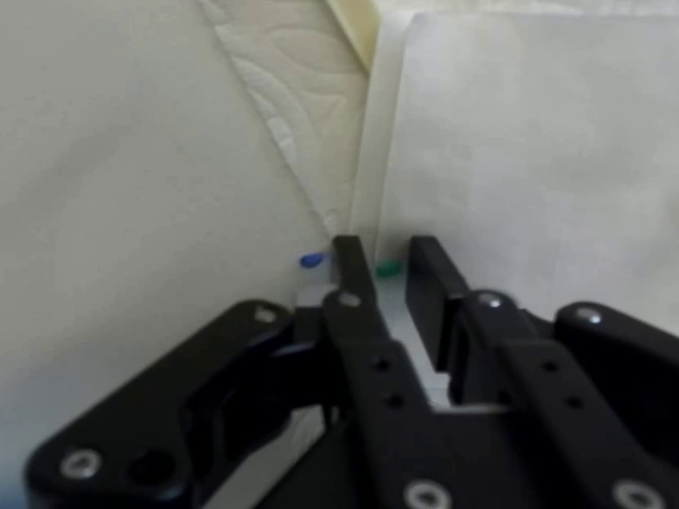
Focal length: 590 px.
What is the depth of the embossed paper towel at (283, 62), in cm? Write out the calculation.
Physical size ≈ 2.7 cm
Opposite edges: (245, 85), (339, 31)
Size in the image = √((339 − 245)² + (85 − 31)²) = 108 px
Distance from the camera = focal length × physical size ÷ size in the image = 590 × 2.7 ÷ 108 = 14.8 cm
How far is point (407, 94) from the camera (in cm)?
15.5
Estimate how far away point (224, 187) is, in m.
0.167
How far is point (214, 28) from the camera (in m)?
0.147
